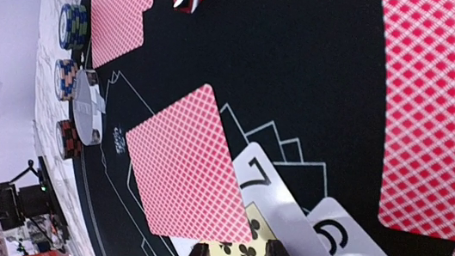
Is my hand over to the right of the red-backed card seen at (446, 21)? no
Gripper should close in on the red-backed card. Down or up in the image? up
